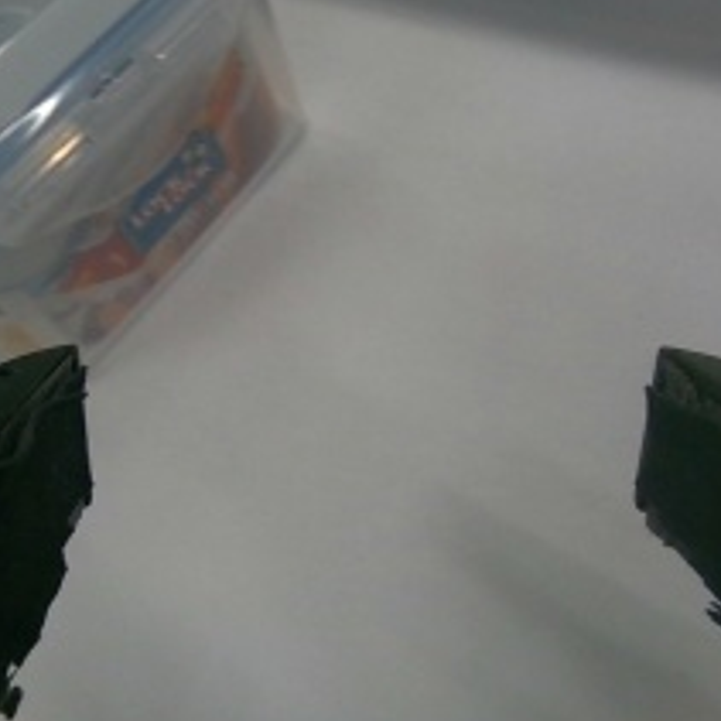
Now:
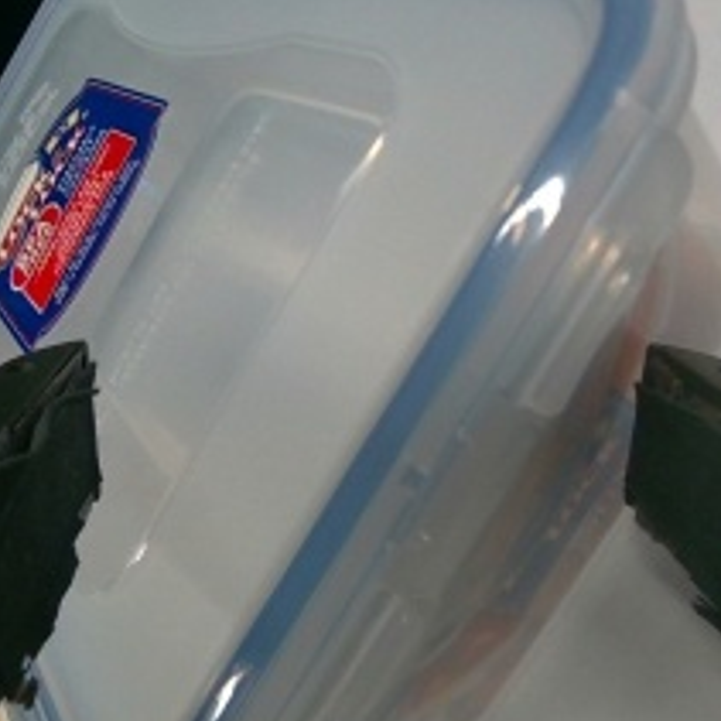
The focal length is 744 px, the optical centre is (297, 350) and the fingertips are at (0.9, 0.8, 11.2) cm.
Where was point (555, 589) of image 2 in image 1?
[165, 256]
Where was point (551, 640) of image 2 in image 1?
[163, 306]
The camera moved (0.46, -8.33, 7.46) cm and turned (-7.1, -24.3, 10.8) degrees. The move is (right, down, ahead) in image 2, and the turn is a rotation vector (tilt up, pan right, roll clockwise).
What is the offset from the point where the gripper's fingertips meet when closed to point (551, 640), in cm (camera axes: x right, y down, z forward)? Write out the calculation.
Match in image 1: (163, 306)
Lens distortion: small
With the camera's turn undone = (163, 306) rotated by (7.1, 24.3, -10.8) degrees = (467, 207)
Shift in y = 207 - 640 = -433 px
Pixels from centre = 207 - 350 = -143 px
Depth = (focal length * move down - pixels from centre * move ahead) / shift = (744 * (-8.33) - (-143) * 7.46) / (-433) = (-6197.52 - (-1066.78)) / (-433) = -5130.74 / (-433) = 11.8 cm
Right of the camera = (x - centre x) * depth / focal length = (551 - 297) * 11.8 / 744 = 4.0 cm
Down from the camera = (y - centre y) * depth / focal length = (640 - 350) * 11.8 / 744 = 4.6 cm
From the fingertips = (right, down, depth) - fingertips = (4.0, 4.6, 11.8) - (0.9, 0.8, 11.2) = (3.1, 3.8, 0.6) cm
Between the fingers? no
